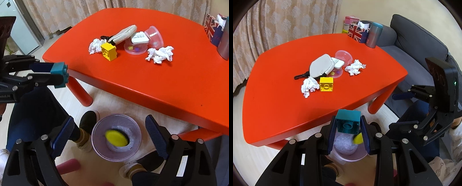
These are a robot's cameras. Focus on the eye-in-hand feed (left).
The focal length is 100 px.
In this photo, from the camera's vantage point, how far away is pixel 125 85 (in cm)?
18.6

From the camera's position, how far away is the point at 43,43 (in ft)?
5.18

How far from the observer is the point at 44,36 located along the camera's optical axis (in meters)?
1.50

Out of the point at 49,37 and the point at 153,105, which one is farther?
the point at 49,37

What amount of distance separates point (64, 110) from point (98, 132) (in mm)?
202

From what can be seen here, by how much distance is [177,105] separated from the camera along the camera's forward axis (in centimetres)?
15.0

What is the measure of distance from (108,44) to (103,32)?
13.6 cm

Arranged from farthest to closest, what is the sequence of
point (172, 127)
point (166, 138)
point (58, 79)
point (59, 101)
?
point (59, 101), point (172, 127), point (58, 79), point (166, 138)

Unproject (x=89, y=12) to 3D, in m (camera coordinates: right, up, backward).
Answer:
(-0.303, 1.044, -0.968)

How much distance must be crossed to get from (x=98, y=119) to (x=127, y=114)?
19.0 cm

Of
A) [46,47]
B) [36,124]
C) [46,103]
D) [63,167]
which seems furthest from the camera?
[46,47]

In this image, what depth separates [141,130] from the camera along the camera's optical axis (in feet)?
1.89

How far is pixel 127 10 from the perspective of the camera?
40.6 cm

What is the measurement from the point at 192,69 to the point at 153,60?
3.91 inches

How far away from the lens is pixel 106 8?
48.4 cm

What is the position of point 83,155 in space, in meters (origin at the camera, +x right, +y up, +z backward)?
(-0.196, -0.407, -0.539)

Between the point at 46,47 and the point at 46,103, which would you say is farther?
the point at 46,47

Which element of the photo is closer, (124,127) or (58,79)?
(58,79)

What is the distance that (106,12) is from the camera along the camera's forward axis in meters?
0.43

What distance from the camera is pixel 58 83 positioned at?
0.13 metres

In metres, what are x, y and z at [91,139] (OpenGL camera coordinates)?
(-0.094, -0.199, -0.392)

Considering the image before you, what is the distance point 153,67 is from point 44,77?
19.8cm

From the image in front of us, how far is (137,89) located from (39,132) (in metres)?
0.27
